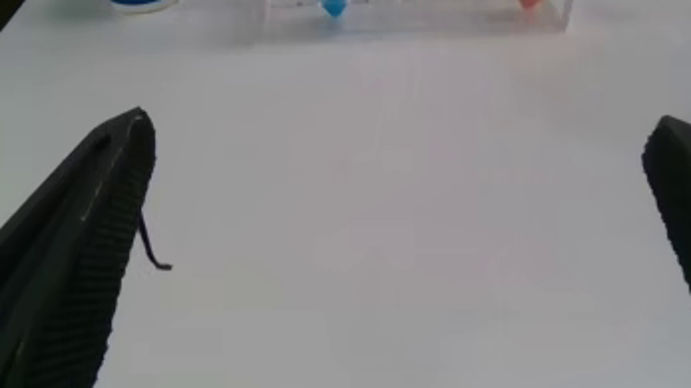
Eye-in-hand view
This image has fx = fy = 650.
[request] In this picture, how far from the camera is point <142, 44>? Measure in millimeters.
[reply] 473 millimeters
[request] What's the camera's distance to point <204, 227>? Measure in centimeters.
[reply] 34 centimeters
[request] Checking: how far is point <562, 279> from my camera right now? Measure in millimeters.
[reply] 309 millimeters
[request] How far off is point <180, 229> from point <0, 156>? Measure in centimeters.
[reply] 14 centimeters
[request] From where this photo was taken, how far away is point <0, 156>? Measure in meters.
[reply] 0.38 meters
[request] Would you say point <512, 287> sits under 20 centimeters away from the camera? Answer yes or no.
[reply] no
